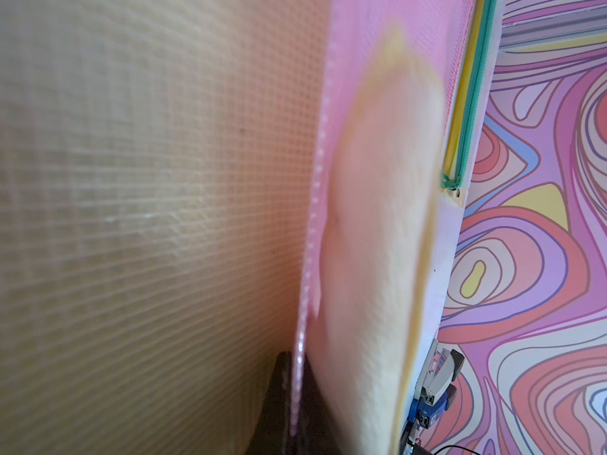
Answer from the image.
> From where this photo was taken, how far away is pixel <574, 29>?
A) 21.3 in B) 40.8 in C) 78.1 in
A) 21.3 in
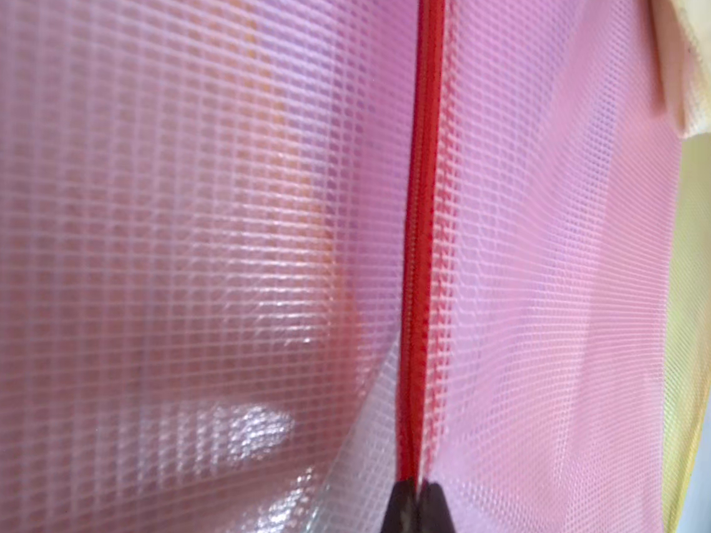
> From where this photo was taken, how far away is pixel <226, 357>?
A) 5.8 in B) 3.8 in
B) 3.8 in
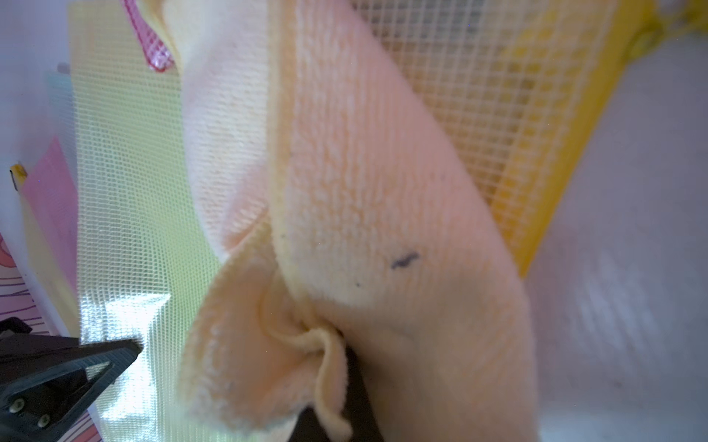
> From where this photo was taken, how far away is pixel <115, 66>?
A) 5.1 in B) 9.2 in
A) 5.1 in
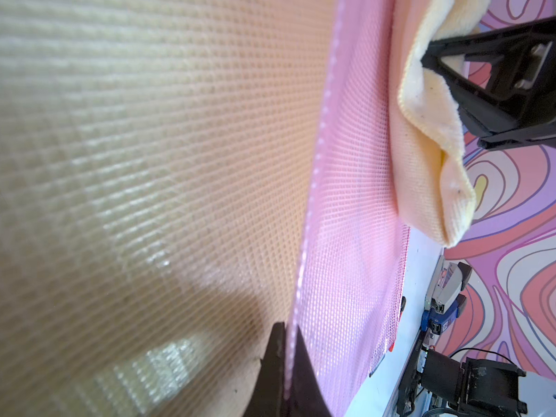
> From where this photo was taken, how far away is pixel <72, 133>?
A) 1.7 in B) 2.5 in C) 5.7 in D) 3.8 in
A) 1.7 in
